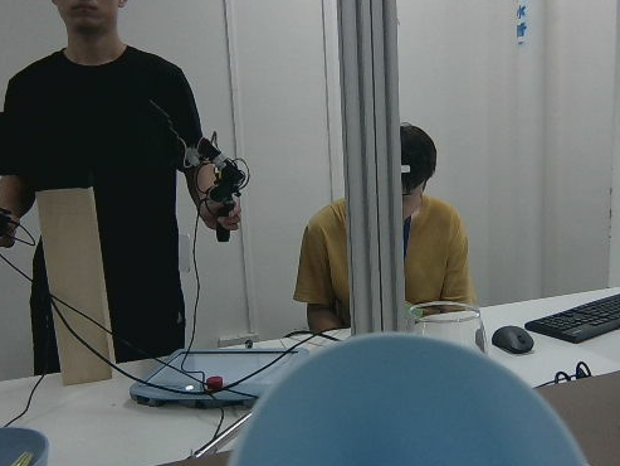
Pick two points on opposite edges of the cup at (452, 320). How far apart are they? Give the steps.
True size ≈ 6.6 cm
Edge pixels: (409, 309), (485, 330)
Size in pixels = √((485 − 409)² + (330 − 309)²) = 79 px
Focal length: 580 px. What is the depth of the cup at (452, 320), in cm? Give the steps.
Distance = focal length × true size / size in pixels = 580 × 6.6 / 79 = 48.5 cm
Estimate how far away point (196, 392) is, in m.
1.019
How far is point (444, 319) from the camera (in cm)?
48.6
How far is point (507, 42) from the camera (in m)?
2.561
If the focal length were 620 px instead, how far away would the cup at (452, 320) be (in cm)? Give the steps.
Distance = focal length × true size / size in pixels = 620 × 6.6 / 79 = 51.8 cm
